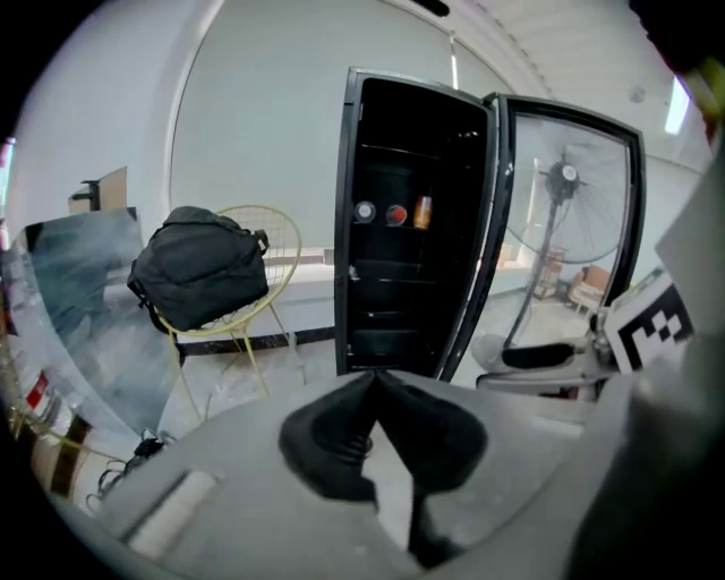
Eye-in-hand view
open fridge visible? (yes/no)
yes
